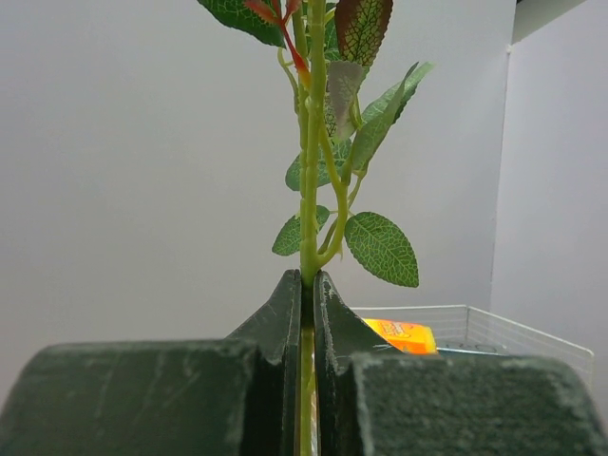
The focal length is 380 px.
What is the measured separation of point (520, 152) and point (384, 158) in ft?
0.732

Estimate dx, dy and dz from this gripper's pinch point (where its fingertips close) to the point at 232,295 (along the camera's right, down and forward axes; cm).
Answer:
(-10.9, 6.8, 37.1)

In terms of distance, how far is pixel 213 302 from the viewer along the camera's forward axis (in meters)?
0.514

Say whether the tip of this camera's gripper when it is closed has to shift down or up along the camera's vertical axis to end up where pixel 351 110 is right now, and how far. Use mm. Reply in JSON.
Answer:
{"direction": "up", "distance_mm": 58}

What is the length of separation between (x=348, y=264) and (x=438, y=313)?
156mm

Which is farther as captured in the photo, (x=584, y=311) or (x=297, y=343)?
(x=584, y=311)

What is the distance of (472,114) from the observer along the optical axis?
612 mm

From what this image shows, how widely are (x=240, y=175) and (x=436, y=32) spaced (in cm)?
38.8

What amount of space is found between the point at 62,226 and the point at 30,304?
0.103 metres

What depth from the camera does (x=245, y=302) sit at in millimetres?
526

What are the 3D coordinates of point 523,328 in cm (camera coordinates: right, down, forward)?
(27.0, 12.0, 47.1)

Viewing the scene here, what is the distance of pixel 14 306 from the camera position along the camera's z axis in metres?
0.448

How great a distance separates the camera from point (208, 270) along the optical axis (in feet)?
1.674

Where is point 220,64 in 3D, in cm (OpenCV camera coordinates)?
(-12.2, -22.8, 49.8)

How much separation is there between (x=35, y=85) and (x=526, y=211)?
0.690 meters

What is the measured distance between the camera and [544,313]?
21.01 inches

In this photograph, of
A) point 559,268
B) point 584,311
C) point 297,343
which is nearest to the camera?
point 297,343

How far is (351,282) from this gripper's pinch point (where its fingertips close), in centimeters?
42.7

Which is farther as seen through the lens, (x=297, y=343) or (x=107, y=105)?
(x=107, y=105)

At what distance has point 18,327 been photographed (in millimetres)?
451

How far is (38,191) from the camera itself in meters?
0.447

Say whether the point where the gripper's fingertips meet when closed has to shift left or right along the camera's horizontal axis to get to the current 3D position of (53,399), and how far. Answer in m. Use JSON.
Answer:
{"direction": "left", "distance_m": 0.020}

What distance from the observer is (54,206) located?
45.4cm

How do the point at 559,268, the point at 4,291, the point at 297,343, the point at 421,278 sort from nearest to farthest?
the point at 297,343
the point at 4,291
the point at 559,268
the point at 421,278

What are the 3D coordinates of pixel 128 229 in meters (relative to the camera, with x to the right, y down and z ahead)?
(-0.236, -0.006, 0.480)

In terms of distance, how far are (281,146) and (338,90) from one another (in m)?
0.422

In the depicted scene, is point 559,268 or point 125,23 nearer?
point 125,23
